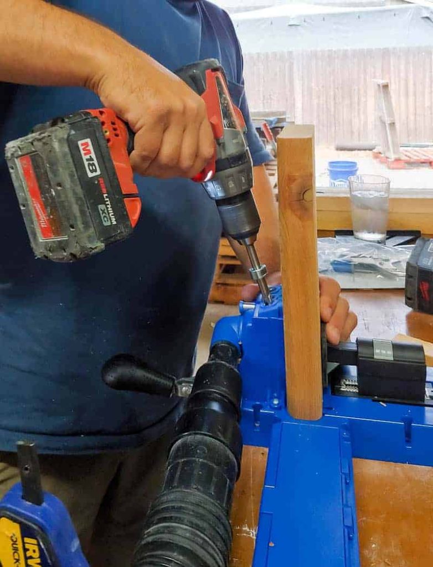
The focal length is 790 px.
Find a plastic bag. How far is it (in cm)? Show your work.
Location: (361, 258)
Edges: (318, 252), (406, 262)
Size in the image = sqrt((406 - 318)**2 + (262 - 252)**2) = 89 px
True size ~ 15.3 cm
Depth = focal length * true size / size in the image = 790 * 15.3 / 89 = 135.8 cm
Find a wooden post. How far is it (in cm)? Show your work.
Location: (299, 269)
Edges: (293, 124), (304, 417)
Size in the image = sqrt((304 - 293)**2 + (417 - 124)**2) = 293 px
True size ~ 29.2 cm
Depth = focal length * true size / size in the image = 790 * 29.2 / 293 = 78.7 cm
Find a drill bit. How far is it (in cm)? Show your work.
Location: (258, 273)
Edges: (248, 243), (268, 303)
Size in the image = sqrt((268 - 248)**2 + (303 - 243)**2) = 63 px
True size ~ 7.4 cm
Depth = focal length * true size / size in the image = 790 * 7.4 / 63 = 92.8 cm
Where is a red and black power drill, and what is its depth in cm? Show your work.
Location: (102, 177)
Edges: (16, 190), (249, 161)
Size in the image = sqrt((249 - 16)**2 + (190 - 161)**2) = 235 px
True size ~ 21.8 cm
Depth = focal length * true size / size in the image = 790 * 21.8 / 235 = 73.3 cm
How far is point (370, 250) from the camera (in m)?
1.402
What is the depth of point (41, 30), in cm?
71.6
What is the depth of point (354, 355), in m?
0.865
